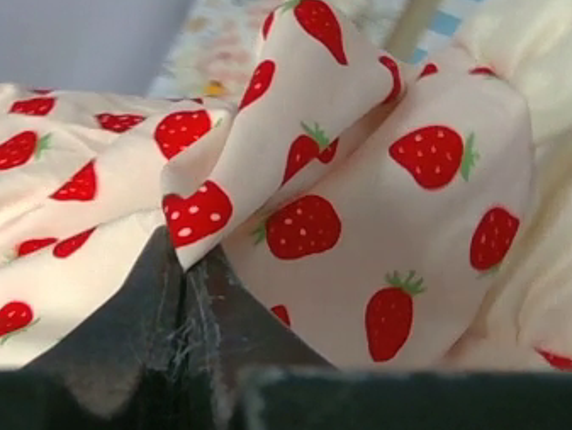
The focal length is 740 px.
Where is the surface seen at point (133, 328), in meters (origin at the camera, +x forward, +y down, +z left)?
(0.089, 0.014, 0.019)

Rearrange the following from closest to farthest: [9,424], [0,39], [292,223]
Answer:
[9,424] < [292,223] < [0,39]

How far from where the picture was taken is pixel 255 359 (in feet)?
0.267

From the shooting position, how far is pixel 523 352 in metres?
0.190

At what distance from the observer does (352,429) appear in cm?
3.3

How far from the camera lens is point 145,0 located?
103.1cm

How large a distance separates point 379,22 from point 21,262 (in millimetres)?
699

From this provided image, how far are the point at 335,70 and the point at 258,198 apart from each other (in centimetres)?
3.5

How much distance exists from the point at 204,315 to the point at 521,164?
0.105 m

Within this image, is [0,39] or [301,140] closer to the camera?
[301,140]

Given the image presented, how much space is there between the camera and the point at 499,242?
0.574ft

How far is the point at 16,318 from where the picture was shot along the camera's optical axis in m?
0.178

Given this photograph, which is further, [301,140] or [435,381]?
[301,140]

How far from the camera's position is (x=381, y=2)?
0.836 metres

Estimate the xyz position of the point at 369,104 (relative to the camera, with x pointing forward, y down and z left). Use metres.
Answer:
(0.155, -0.023, -0.017)

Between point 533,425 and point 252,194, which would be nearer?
point 533,425

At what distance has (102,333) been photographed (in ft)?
0.287

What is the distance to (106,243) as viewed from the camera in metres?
0.166

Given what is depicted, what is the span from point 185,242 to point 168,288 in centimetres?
1.8

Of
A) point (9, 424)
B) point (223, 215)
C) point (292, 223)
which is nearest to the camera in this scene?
point (9, 424)

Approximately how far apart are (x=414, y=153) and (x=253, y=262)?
1.76 inches

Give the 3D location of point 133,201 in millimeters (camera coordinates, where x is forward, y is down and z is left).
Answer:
(167, -3, 36)

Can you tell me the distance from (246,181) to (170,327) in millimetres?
44
